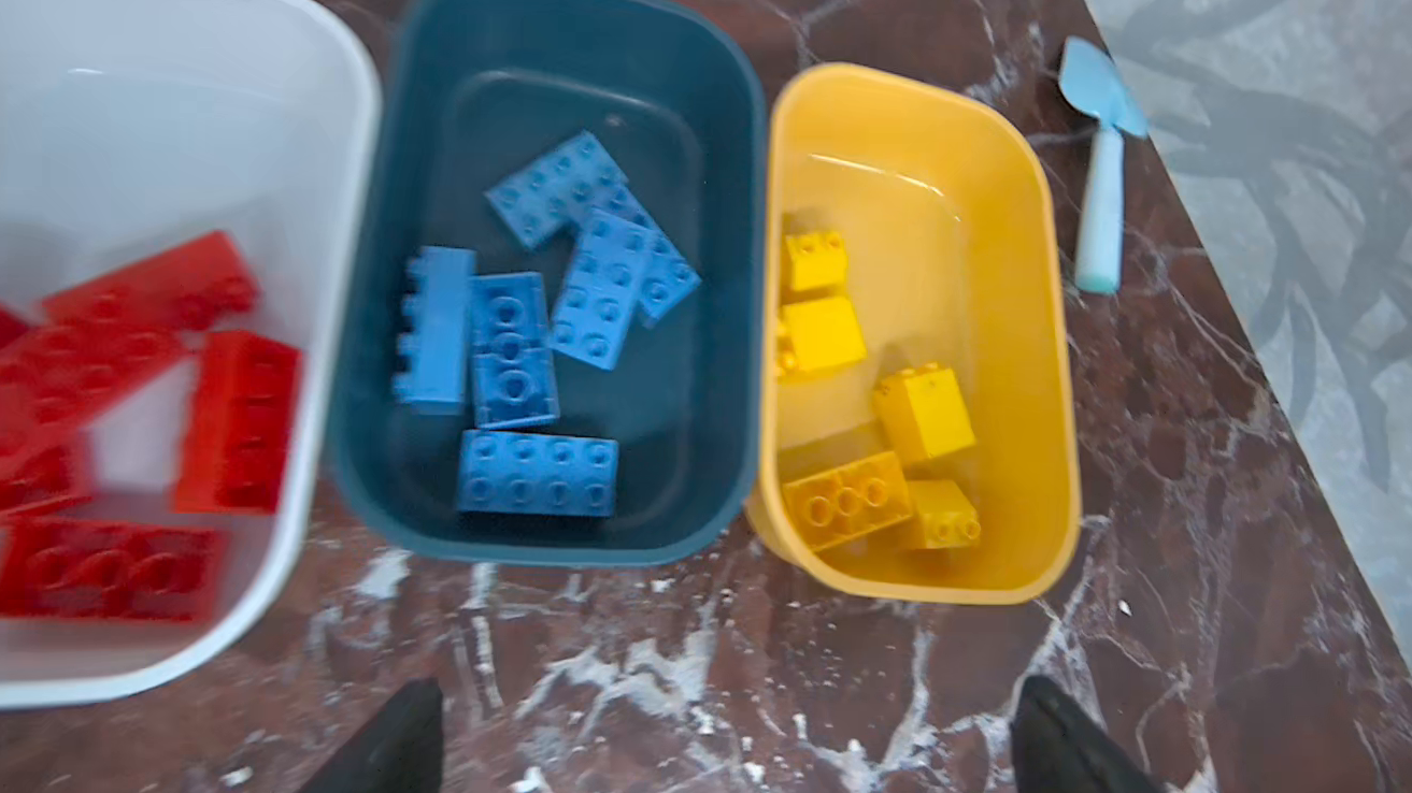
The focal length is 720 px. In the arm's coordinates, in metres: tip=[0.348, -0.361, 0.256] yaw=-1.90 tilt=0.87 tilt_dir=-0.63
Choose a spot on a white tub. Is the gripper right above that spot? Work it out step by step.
White tub: pixel (59, 103)
Going straight down, the gripper lands at: (530, 640)
Error right in the picture ≈ -0.212 m
Error up in the picture ≈ 0.203 m
Picture right, in the arm's axes = (cos(yaw), sin(yaw)) = (cos(-1.90), sin(-1.90)) = (-0.323, -0.946)
Picture up, in the arm's axes = (-sin(yaw), cos(yaw)) = (0.946, -0.323)
Move = error right × picture right + error up × picture up = -0.212 × (-0.323, -0.946) + 0.203 × (0.946, -0.323) = (0.261, 0.135) m
Target = tip + move = (0.348, -0.361) + (0.261, 0.135) = (0.609, -0.226) m
Distance to move = √(0.261² + 0.135²) = 0.294 m
Lined up (within 0.02 m)? 0.294 ≥ 0.02, so no
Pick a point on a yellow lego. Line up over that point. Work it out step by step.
Yellow lego: pixel (920, 403)
Going straight down, the gripper lands at: (530, 640)
Error right in the picture ≈ 0.182 m
Error up in the picture ≈ 0.102 m
Picture right, in the arm's axes = (cos(yaw), sin(yaw)) = (cos(-1.90), sin(-1.90)) = (-0.323, -0.946)
Picture up, in the arm's axes = (-sin(yaw), cos(yaw)) = (0.946, -0.323)
Move = error right × picture right + error up × picture up = 0.182 × (-0.323, -0.946) + 0.102 × (0.946, -0.323) = (0.038, -0.205) m
Target = tip + move = (0.348, -0.361) + (0.038, -0.205) = (0.386, -0.566) m
Distance to move = √(0.038² + (-0.205)²) = 0.208 m
Lined up already (within 0.02 m)? 0.208 ≥ 0.02, so no
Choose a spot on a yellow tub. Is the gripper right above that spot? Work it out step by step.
Yellow tub: pixel (906, 170)
Going straight down, the gripper lands at: (530, 640)
Error right in the picture ≈ 0.204 m
Error up in the picture ≈ 0.245 m
Picture right, in the arm's axes = (cos(yaw), sin(yaw)) = (cos(-1.90), sin(-1.90)) = (-0.323, -0.946)
Picture up, in the arm's axes = (-sin(yaw), cos(yaw)) = (0.946, -0.323)
Move = error right × picture right + error up × picture up = 0.204 × (-0.323, -0.946) + 0.245 × (0.946, -0.323) = (0.166, -0.272) m
Target = tip + move = (0.348, -0.361) + (0.166, -0.272) = (0.514, -0.633) m
Distance to move = √(0.166² + (-0.272)²) = 0.319 m
Lined up (within 0.02 m)? 0.319 ≥ 0.02, so no
